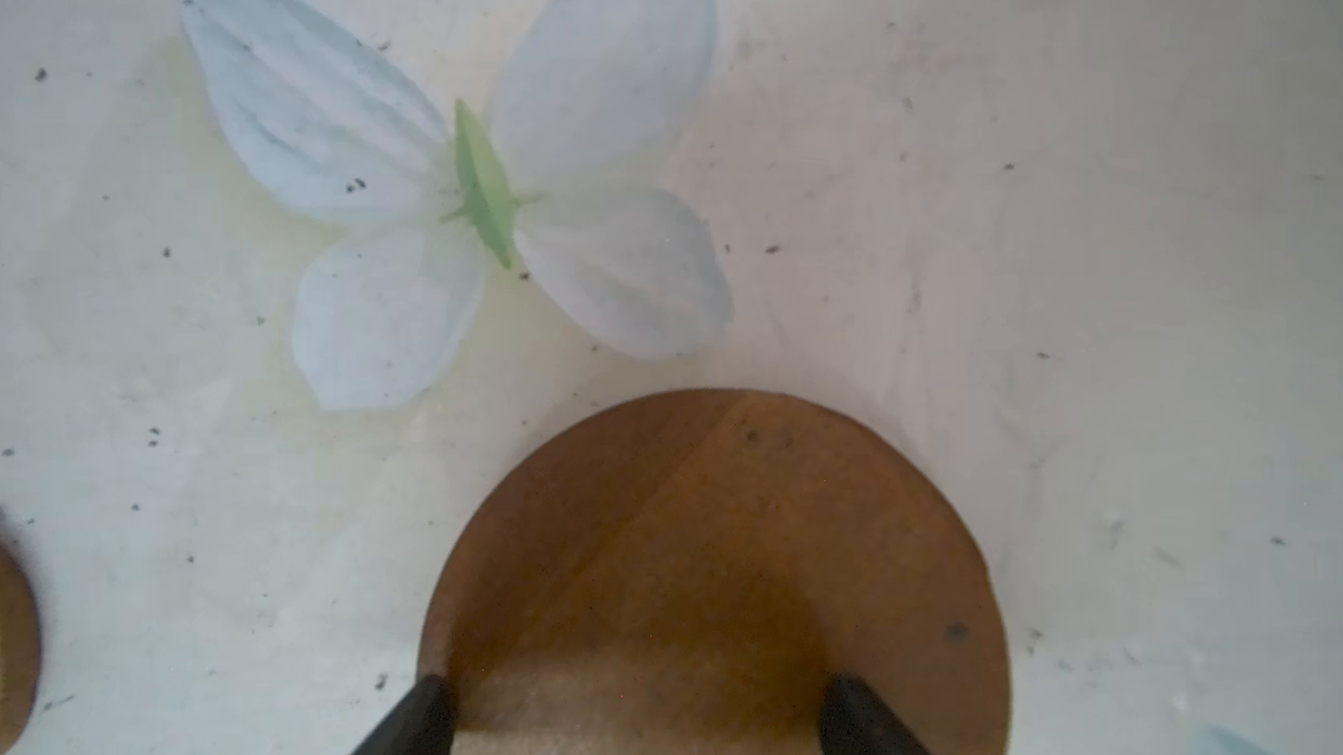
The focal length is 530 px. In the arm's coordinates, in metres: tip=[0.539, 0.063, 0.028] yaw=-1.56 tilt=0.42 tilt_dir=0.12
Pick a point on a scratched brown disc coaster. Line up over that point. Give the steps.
Scratched brown disc coaster: pixel (717, 552)
Where the gripper would land: (631, 694)
Gap right in the picture ≈ 0.015 m
Gap up in the picture ≈ 0.024 m
Picture right, in the arm's axes = (cos(yaw), sin(yaw)) = (cos(-1.56), sin(-1.56)) = (0.011, -1.000)
Picture up, in the arm's axes = (-sin(yaw), cos(yaw)) = (1.000, 0.011)
Move = gap right × picture right + gap up × picture up = 0.015 × (0.011, -1.000) + 0.024 × (1.000, 0.011) = (0.024, -0.015) m
Goal = tip + move = (0.539, 0.063) + (0.024, -0.015) = (0.563, 0.048) m
Length of the move = √(0.024² + (-0.015)²) = 0.028 m
Already lined up (within 0.02 m)? 0.028 ≥ 0.02, so no
